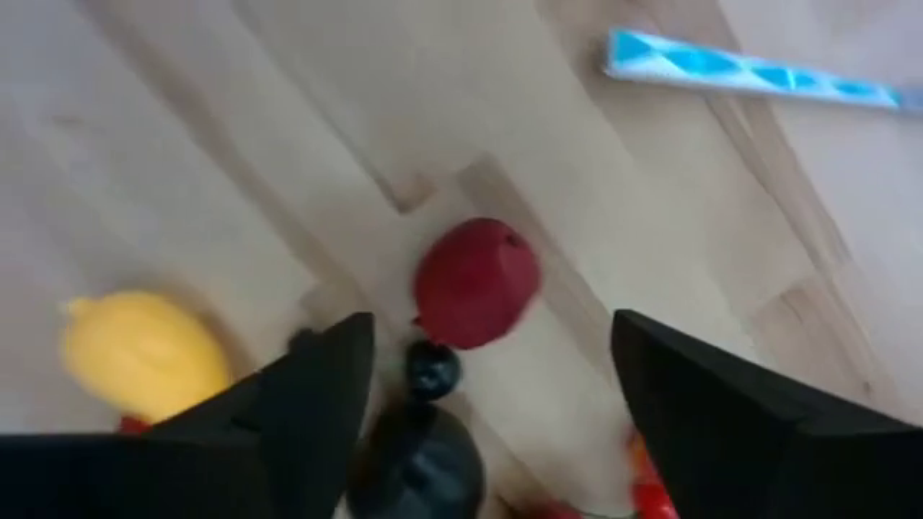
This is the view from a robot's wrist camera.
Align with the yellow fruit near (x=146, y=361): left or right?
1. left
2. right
1
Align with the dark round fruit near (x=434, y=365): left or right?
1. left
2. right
1
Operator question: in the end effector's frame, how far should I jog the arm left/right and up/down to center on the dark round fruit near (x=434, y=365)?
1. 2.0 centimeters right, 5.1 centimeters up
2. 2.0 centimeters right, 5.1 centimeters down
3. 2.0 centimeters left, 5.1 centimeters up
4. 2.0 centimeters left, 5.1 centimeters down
4
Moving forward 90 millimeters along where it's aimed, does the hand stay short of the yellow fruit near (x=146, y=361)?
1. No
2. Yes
1
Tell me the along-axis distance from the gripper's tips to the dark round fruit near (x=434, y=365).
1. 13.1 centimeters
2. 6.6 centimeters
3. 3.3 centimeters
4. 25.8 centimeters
2
